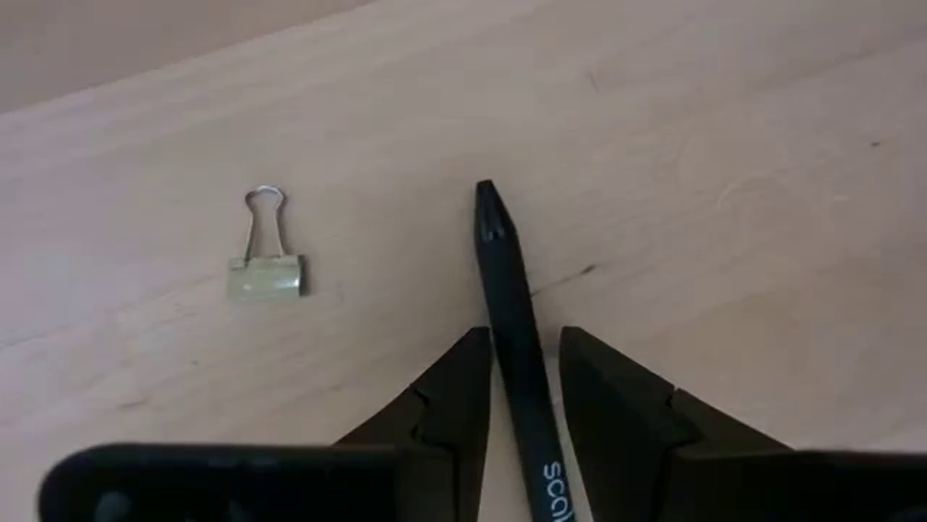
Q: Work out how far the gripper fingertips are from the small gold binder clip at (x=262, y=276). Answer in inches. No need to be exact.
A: about 2 inches
